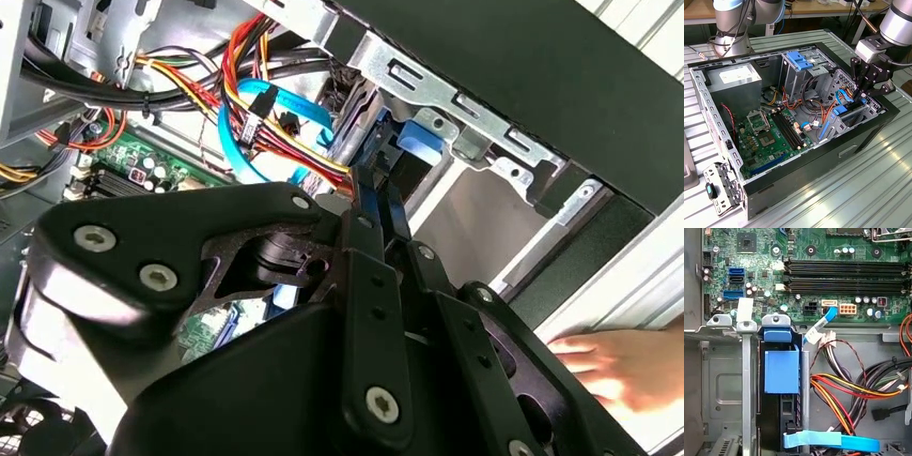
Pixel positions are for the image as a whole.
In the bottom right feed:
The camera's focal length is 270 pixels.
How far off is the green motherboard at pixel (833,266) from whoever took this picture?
12.2 inches
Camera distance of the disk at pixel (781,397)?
6.6 inches
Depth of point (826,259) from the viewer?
12.3 inches
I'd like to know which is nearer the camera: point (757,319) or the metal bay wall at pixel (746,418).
the metal bay wall at pixel (746,418)
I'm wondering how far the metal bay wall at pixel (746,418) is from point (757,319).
6.2 inches
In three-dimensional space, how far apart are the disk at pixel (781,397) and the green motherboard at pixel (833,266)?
7.5 inches
